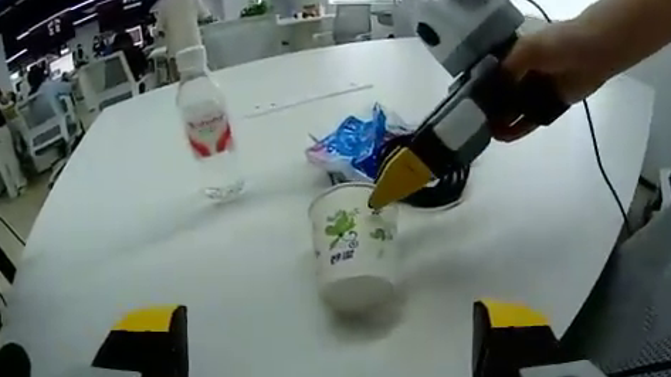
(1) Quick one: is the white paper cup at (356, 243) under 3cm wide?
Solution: No
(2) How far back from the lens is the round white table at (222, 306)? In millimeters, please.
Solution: Roughly 218mm
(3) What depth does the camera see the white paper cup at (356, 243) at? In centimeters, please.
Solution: Roughly 19.7cm
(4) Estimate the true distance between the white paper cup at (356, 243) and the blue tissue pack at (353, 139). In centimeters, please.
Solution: Roughly 18.5cm
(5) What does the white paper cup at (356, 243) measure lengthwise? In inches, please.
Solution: Roughly 4.0in
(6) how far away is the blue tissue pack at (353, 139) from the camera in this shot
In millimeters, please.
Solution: Roughly 359mm
